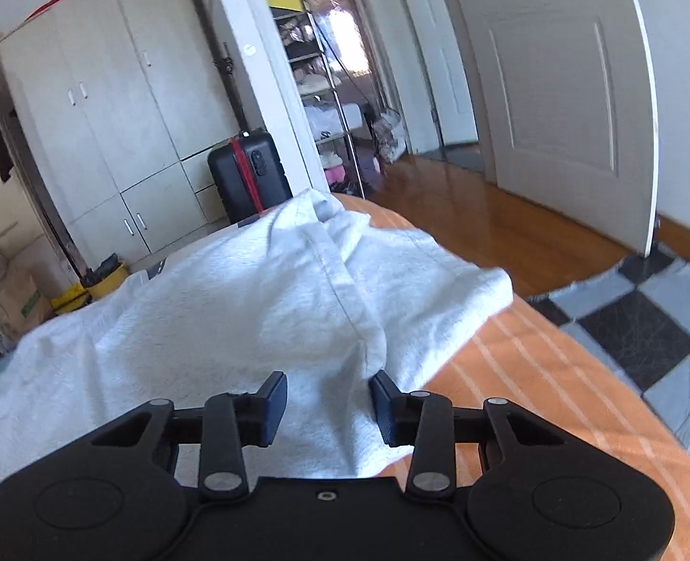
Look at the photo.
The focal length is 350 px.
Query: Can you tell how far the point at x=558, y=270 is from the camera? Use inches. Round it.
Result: 36 in or so.
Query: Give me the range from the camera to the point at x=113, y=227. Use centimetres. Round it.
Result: 150 cm or so.
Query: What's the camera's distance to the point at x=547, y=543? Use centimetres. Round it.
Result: Around 4 cm.
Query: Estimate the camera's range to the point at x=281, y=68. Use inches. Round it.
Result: Its depth is about 42 in.
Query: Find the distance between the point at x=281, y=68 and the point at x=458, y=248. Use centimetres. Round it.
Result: Around 87 cm.
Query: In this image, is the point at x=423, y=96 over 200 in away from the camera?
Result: no
